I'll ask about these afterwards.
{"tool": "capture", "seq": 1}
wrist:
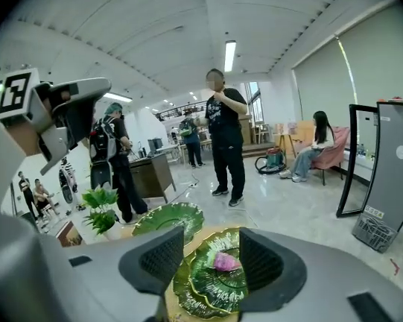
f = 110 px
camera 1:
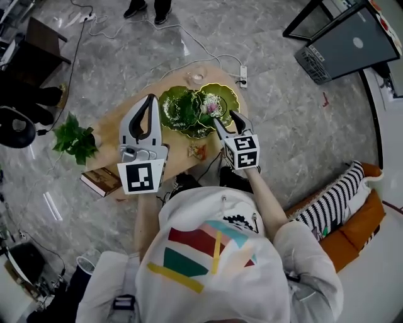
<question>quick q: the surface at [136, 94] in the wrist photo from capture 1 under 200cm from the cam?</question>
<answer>no</answer>
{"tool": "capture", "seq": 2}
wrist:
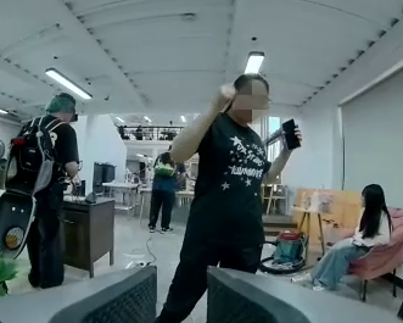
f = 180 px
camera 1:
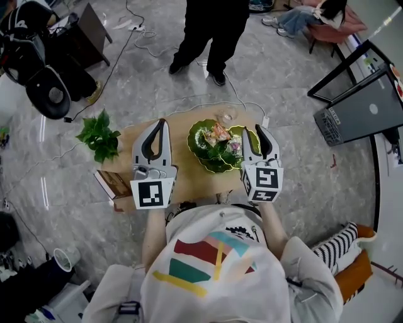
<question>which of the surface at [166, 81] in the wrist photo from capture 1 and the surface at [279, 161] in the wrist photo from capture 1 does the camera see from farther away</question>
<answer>surface at [166, 81] in the wrist photo from capture 1</answer>
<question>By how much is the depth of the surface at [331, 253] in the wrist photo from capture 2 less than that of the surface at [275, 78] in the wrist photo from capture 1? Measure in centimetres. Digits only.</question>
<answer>137</answer>
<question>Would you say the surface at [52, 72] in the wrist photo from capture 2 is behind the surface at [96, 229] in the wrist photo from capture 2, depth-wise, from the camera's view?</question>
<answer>yes</answer>
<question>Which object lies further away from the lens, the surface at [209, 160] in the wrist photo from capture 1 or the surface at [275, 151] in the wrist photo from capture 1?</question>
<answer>surface at [209, 160] in the wrist photo from capture 1</answer>
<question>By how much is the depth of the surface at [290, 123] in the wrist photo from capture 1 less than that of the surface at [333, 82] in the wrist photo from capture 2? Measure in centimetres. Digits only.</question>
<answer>93</answer>
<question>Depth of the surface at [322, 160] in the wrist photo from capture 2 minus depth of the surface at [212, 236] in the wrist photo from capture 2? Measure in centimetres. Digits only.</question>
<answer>261</answer>
